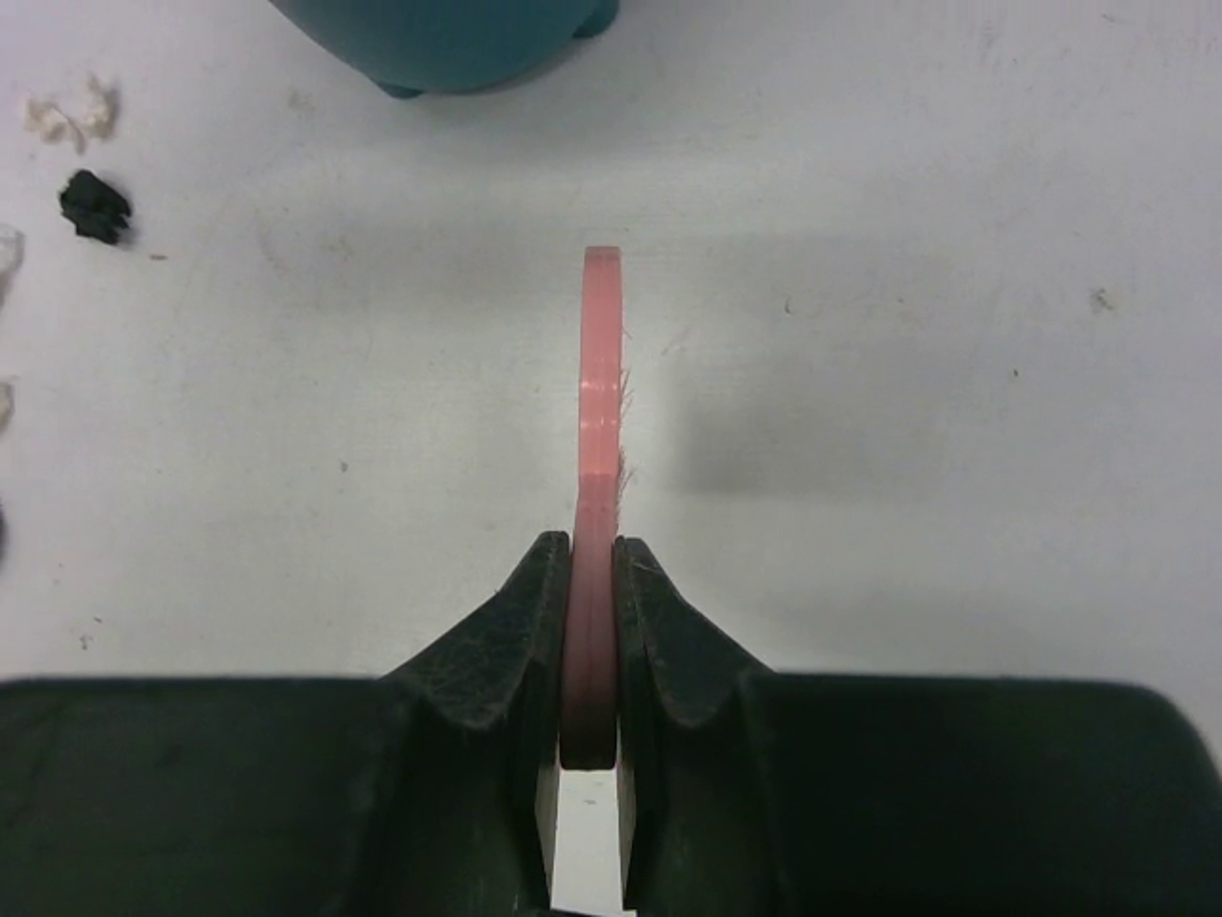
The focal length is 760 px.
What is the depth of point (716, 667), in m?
0.08
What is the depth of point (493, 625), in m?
0.09
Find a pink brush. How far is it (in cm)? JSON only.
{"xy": [592, 660], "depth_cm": 11.5}
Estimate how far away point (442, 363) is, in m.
0.41
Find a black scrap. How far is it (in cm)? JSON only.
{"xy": [96, 209], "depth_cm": 45.1}
